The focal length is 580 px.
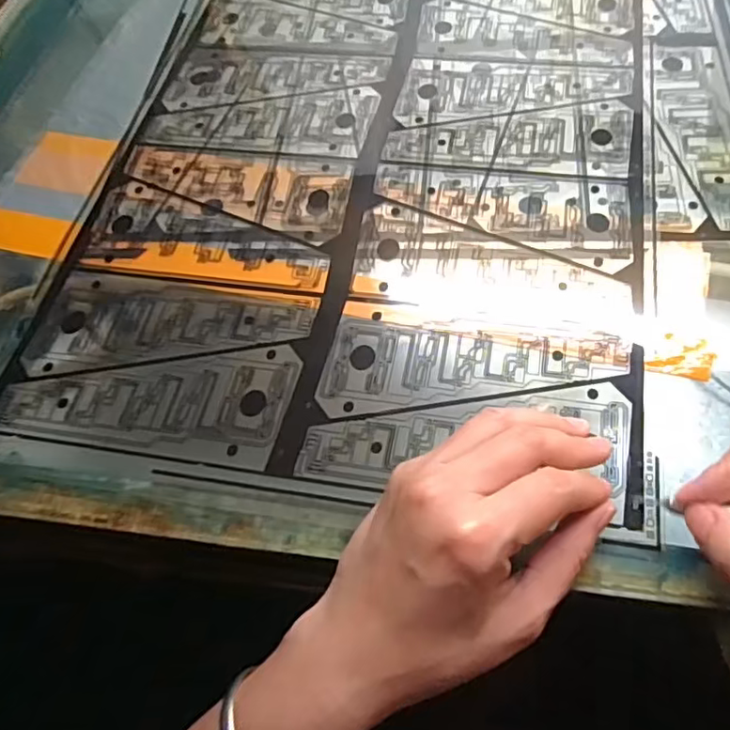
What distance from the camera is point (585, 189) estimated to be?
314mm

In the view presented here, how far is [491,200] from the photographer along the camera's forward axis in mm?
324

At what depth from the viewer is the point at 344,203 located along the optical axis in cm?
34.4

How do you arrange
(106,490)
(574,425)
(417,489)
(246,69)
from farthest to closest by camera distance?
1. (246,69)
2. (106,490)
3. (574,425)
4. (417,489)

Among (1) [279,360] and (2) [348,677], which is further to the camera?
(1) [279,360]

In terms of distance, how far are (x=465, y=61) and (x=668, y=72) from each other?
5.45 inches

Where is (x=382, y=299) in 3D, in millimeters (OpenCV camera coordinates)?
(12, -38, 317)

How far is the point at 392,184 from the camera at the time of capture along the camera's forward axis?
344 millimetres

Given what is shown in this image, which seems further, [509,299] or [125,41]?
[125,41]

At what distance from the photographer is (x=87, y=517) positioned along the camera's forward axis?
313mm

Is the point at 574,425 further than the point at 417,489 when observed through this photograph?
Yes

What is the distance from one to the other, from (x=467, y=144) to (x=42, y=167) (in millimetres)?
278

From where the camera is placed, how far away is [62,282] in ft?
1.198

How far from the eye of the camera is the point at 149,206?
37.5 cm

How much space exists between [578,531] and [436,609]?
0.067 meters

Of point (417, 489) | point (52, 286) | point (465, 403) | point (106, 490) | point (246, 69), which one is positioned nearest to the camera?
point (417, 489)

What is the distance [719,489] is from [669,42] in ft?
1.016

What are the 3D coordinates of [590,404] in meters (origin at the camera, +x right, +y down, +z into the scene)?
(0.111, 0.018, 0.270)

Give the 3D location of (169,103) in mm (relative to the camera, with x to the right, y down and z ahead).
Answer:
(-134, -185, 409)

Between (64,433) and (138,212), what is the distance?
13.8 centimetres

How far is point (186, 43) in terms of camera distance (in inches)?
17.06

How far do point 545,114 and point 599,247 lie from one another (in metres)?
0.108

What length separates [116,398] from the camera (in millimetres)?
328
